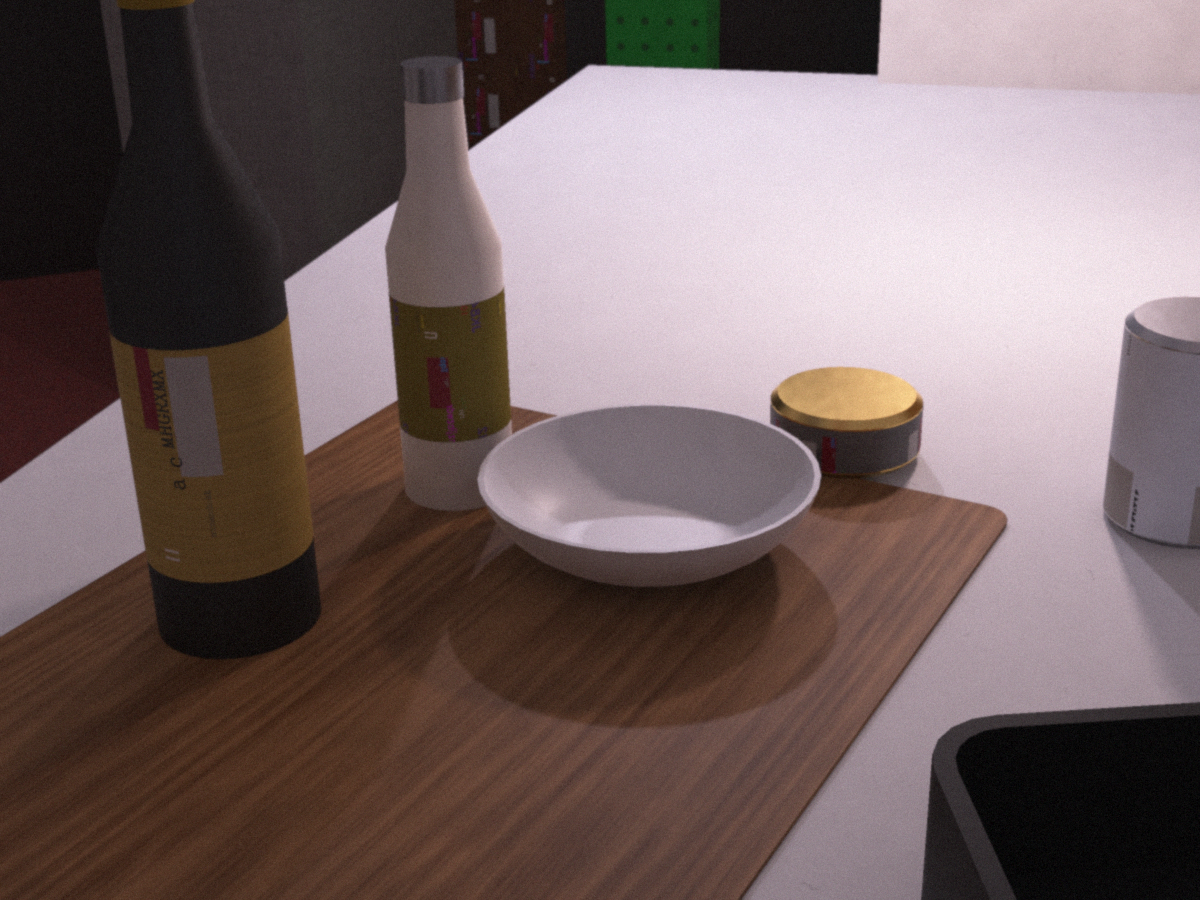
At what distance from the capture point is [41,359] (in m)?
3.049

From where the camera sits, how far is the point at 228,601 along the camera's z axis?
2.340 ft

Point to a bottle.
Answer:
[204, 362]

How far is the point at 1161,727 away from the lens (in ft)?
1.825

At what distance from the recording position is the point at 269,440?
2.280ft

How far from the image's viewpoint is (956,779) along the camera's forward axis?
52.6cm

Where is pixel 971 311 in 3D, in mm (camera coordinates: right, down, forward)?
(259, -97, 1119)

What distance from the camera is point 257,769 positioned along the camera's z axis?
0.649 metres

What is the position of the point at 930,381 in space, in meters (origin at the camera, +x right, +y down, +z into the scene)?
(0.208, -0.043, 1.006)

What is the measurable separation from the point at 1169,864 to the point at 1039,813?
2.26 inches

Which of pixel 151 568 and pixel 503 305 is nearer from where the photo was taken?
pixel 151 568

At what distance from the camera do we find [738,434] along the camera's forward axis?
85.5cm

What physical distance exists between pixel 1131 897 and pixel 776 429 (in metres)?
0.333

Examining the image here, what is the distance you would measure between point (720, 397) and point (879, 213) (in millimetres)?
414

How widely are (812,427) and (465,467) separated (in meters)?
0.189

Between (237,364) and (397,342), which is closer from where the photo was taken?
(237,364)

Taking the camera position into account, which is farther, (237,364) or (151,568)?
(151,568)

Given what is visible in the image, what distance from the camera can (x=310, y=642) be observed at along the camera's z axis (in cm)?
73.7
